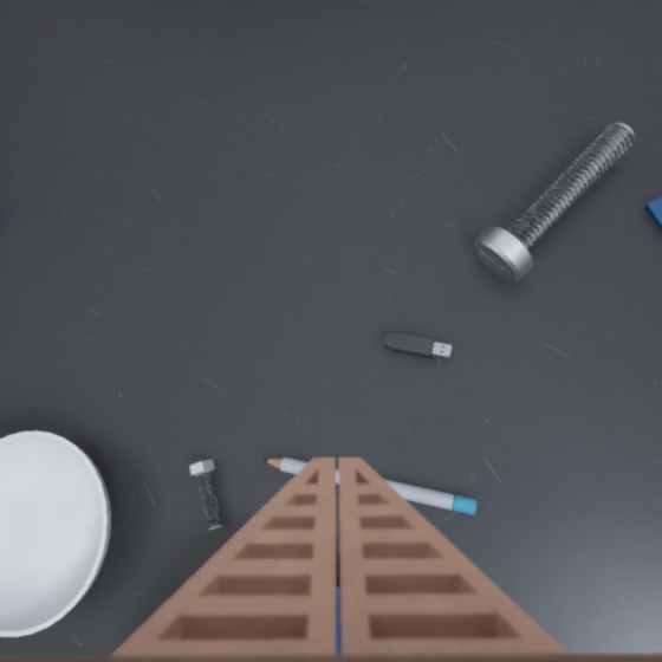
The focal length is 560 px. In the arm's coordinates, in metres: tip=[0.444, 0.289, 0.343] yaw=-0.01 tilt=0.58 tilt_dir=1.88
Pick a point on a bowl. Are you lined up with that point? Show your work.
Bowl: pixel (47, 530)
Spot straight below the gripper: (419, 472)
Offset right in the image ≈ -0.268 m
Offset up in the image ≈ -0.039 m
Image right, in the arm's axes = (cos(yaw), sin(yaw)) = (cos(-0.01), sin(-0.01)) = (1.000, -0.010)
Image up, in the arm's axes = (-sin(yaw), cos(yaw)) = (0.010, 1.000)
Move = offset right × image right + offset up × image up = -0.268 × (1.000, -0.010) + (-0.039) × (0.010, 1.000) = (-0.268, -0.036) m
Goal = tip + move = (0.444, 0.289) + (-0.268, -0.036) = (0.176, 0.253) m
Length of the move = √((-0.268)² + (-0.036)²) = 0.270 m
Lined up (within 0.02 m)? 0.270 ≥ 0.02, so no
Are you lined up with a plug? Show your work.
Plug: pixel (415, 345)
Spot straight below the gripper: (419, 472)
Offset right in the image ≈ 0.002 m
Offset up in the image ≈ 0.081 m
Image right, in the arm's axes = (cos(yaw), sin(yaw)) = (cos(-0.01), sin(-0.01)) = (1.000, -0.010)
Image up, in the arm's axes = (-sin(yaw), cos(yaw)) = (0.010, 1.000)
Move = offset right × image right + offset up × image up = 0.002 × (1.000, -0.010) + 0.081 × (0.010, 1.000) = (0.003, 0.081) m
Goal = tip + move = (0.444, 0.289) + (0.003, 0.081) = (0.447, 0.370) m
Length of the move = √(0.003² + 0.081²) = 0.081 m
Lined up (within 0.02 m)? 0.081 ≥ 0.02, so no
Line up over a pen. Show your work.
Pen: pixel (402, 488)
Spot straight below the gripper: (419, 472)
Offset right in the image ≈ -0.011 m
Offset up in the image ≈ -0.010 m
Image right, in the arm's axes = (cos(yaw), sin(yaw)) = (cos(-0.01), sin(-0.01)) = (1.000, -0.010)
Image up, in the arm's axes = (-sin(yaw), cos(yaw)) = (0.010, 1.000)
Move = offset right × image right + offset up × image up = -0.011 × (1.000, -0.010) + (-0.010) × (0.010, 1.000) = (-0.011, -0.010) m
Goal = tip + move = (0.444, 0.289) + (-0.011, -0.010) = (0.433, 0.279) m
Length of the move = √((-0.011)² + (-0.010)²) = 0.015 m
Lined up before moving (within 0.02 m)? 0.015 < 0.02, so yes
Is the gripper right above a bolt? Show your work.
Bolt: pixel (206, 491)
Spot straight below the gripper: (419, 472)
Offset right in the image ≈ -0.143 m
Offset up in the image ≈ -0.011 m
Image right, in the arm's axes = (cos(yaw), sin(yaw)) = (cos(-0.01), sin(-0.01)) = (1.000, -0.010)
Image up, in the arm's axes = (-sin(yaw), cos(yaw)) = (0.010, 1.000)
Move = offset right × image right + offset up × image up = -0.143 × (1.000, -0.010) + (-0.011) × (0.010, 1.000) = (-0.143, -0.010) m
Goal = tip + move = (0.444, 0.289) + (-0.143, -0.010) = (0.301, 0.279) m
Length of the move = √((-0.143)² + (-0.010)²) = 0.143 m
Lined up (within 0.02 m)? 0.143 ≥ 0.02, so no
